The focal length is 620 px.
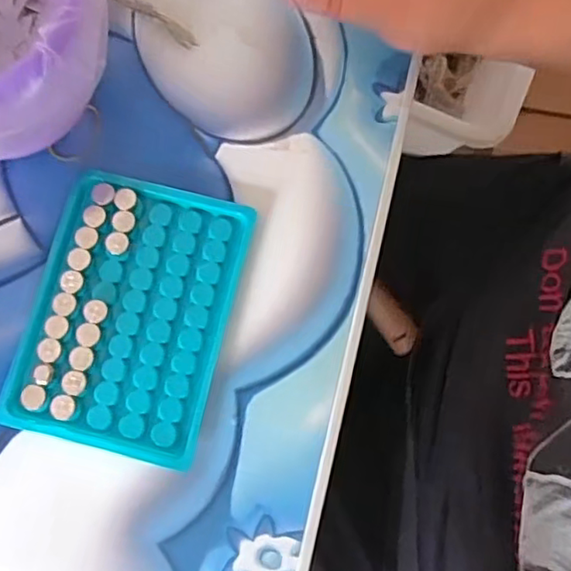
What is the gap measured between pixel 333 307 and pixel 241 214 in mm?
66

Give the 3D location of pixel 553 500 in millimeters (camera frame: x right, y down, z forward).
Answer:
(90, 73, 220)

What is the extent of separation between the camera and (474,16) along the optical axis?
0.305 metres

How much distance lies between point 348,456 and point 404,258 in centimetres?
12.0

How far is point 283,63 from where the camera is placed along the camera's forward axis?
342mm

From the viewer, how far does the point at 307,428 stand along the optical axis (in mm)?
300

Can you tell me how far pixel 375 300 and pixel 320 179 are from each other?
0.294 feet

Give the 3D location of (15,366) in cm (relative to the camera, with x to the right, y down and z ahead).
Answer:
(-13.0, 3.9, 28.7)

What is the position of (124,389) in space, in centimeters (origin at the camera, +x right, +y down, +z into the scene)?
(-7.7, 4.9, 28.9)

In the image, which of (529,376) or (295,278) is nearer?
(529,376)

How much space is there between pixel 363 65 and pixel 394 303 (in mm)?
137

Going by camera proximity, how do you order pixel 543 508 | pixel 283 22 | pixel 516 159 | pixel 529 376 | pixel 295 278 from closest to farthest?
1. pixel 543 508
2. pixel 529 376
3. pixel 295 278
4. pixel 283 22
5. pixel 516 159

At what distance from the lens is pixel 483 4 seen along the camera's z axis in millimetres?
301

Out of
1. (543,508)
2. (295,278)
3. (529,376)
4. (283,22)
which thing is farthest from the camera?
(283,22)

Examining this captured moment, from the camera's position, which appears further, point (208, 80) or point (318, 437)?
point (208, 80)

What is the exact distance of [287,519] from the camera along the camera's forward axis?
28.8 cm

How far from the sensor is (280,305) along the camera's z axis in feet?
1.025

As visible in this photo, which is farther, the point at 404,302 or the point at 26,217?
the point at 404,302

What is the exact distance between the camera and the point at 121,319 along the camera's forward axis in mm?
296

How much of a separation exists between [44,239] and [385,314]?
20.0 cm

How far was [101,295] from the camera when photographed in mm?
298

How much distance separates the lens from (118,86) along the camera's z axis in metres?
0.329

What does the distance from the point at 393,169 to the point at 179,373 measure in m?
0.154
